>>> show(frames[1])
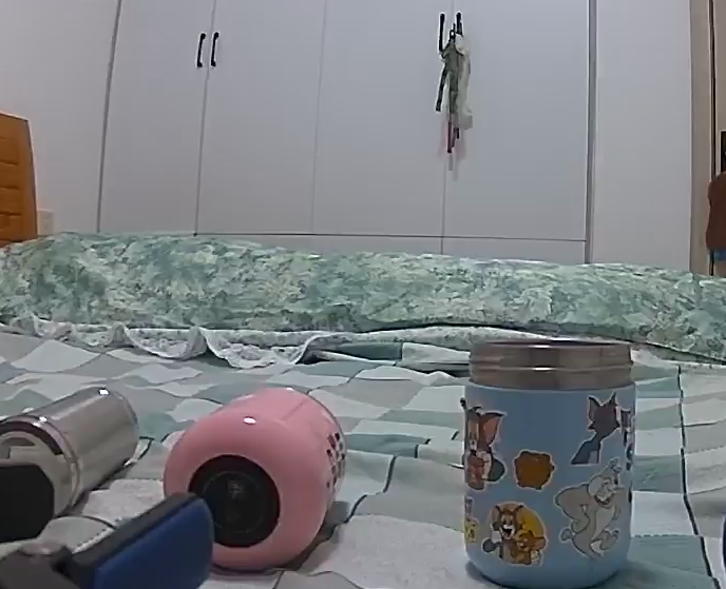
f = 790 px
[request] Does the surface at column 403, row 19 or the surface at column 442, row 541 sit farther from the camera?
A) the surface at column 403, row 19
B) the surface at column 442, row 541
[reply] A
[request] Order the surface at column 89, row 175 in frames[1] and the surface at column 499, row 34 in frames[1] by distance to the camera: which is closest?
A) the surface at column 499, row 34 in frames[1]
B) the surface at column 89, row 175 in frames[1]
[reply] A
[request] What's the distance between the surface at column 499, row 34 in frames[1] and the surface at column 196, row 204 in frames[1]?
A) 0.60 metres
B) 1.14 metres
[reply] B
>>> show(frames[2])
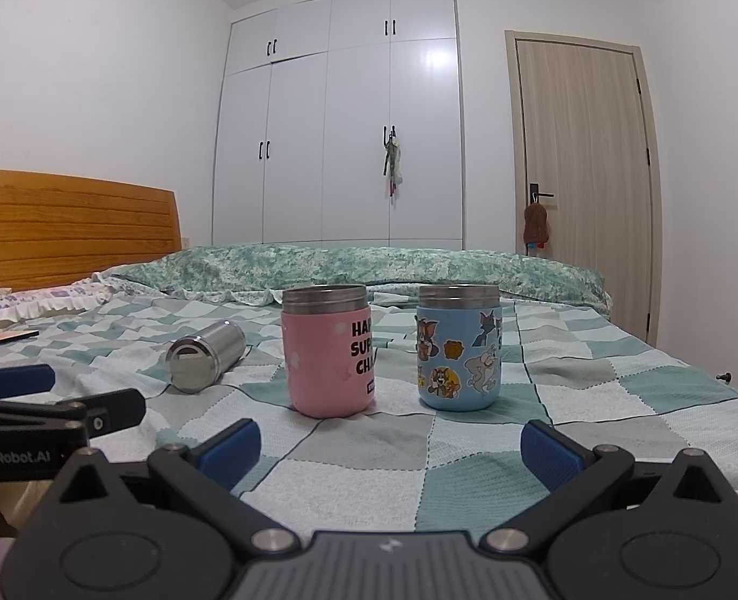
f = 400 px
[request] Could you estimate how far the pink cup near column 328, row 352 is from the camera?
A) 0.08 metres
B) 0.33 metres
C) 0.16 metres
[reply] B
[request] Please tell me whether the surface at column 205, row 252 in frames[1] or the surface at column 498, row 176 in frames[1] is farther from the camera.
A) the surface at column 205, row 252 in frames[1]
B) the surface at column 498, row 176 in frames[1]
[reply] B
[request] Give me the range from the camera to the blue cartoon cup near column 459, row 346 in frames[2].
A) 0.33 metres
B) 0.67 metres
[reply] A
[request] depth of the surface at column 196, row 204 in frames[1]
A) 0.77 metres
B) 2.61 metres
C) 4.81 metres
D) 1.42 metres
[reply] B
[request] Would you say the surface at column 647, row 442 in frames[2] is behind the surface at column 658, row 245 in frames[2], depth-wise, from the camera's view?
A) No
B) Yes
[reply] A
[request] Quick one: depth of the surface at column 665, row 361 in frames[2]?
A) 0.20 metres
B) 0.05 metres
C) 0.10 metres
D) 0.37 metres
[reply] D
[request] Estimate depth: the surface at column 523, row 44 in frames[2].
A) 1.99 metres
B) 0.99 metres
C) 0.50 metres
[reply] A
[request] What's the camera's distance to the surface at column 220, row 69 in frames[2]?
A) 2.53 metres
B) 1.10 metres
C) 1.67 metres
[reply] A
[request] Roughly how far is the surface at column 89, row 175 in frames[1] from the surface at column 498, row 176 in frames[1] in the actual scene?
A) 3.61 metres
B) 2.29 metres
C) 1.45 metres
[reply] C
